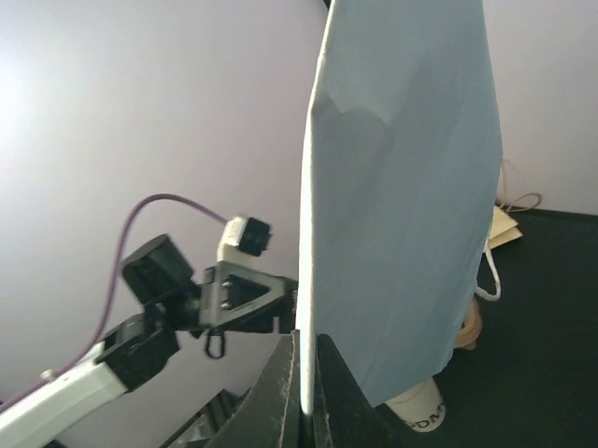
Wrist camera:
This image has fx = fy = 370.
distance camera the surface at x=118, y=126
A. 45.4 centimeters
B. 69.3 centimeters
Answer: B
Range to the surface at x=224, y=265?
A. 37.8 centimeters
B. 26.5 centimeters
Answer: A
The surface at x=21, y=234 further away than the surface at x=570, y=336?
A. No
B. Yes
Answer: B
The surface at x=573, y=331 or the surface at x=207, y=94, which one's closer?
A. the surface at x=207, y=94
B. the surface at x=573, y=331
Answer: B
depth of the surface at x=285, y=269
A. 55.2 centimeters
B. 86.7 centimeters
C. 35.1 centimeters
Answer: B
What's the distance between the surface at x=118, y=126 and the surface at x=570, y=336?
A. 82.1 centimeters
B. 39.4 centimeters
Answer: A
What distance separates the surface at x=224, y=265 from the surface at x=21, y=234?
A. 23.8 centimeters
B. 52.1 centimeters
Answer: B
